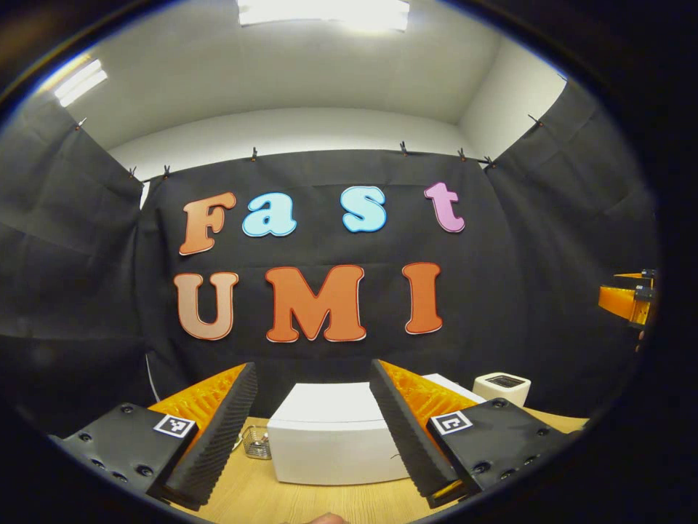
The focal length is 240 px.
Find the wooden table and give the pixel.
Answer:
(308, 498)

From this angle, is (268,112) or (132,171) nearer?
(132,171)

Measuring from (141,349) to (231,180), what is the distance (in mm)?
1034

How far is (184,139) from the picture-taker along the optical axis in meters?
1.570

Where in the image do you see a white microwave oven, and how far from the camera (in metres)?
(329,439), 0.310 metres

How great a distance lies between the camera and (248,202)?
94.5 cm

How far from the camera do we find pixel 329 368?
762 millimetres

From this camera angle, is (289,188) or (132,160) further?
(132,160)

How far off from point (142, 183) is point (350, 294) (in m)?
1.355

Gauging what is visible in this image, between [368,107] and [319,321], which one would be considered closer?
[319,321]

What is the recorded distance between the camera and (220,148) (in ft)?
5.261

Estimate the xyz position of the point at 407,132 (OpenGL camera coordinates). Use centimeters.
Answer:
(57.8, 129.0, -173.1)

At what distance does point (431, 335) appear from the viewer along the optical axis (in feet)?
2.573

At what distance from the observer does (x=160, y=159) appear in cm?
148.7

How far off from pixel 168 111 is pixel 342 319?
9.158ft

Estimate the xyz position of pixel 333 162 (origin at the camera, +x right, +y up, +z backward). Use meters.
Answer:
(-0.060, 0.567, -1.075)

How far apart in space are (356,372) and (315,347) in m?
0.188

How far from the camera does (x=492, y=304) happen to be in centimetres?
79.5

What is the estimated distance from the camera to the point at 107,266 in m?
0.558

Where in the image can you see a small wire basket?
(257, 442)
